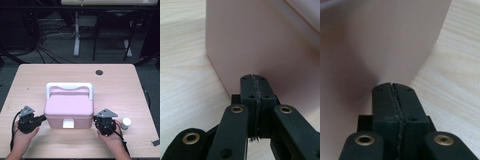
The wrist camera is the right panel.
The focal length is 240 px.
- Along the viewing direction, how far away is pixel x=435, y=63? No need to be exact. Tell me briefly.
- From the lens, pixel x=435, y=63 is about 8 in away.
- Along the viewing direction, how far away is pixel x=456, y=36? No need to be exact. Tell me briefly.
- From the lens, pixel x=456, y=36 is about 9 in away.
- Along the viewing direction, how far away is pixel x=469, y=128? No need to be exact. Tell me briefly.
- From the lens, pixel x=469, y=128 is about 7 in away.
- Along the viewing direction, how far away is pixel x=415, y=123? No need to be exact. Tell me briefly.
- From the lens, pixel x=415, y=123 is about 3 in away.
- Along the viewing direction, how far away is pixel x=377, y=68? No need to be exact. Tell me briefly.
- From the lens, pixel x=377, y=68 is about 4 in away.
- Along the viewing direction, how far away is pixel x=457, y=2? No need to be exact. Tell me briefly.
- From the lens, pixel x=457, y=2 is about 10 in away.
